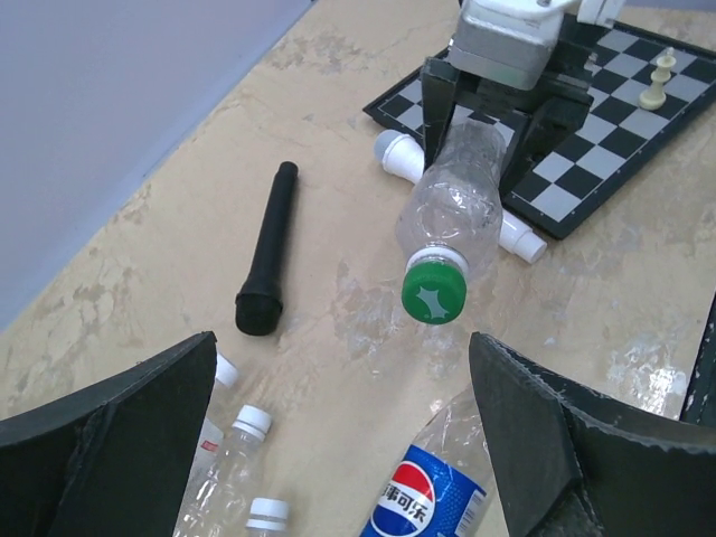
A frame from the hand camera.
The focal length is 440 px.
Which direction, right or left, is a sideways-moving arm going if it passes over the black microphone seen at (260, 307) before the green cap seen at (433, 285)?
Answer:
right
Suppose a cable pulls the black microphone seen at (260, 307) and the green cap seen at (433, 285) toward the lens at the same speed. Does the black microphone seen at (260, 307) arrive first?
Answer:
no
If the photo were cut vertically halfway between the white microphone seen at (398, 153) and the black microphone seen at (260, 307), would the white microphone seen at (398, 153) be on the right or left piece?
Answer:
right
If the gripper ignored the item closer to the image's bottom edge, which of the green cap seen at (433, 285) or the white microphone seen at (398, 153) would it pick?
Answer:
the white microphone
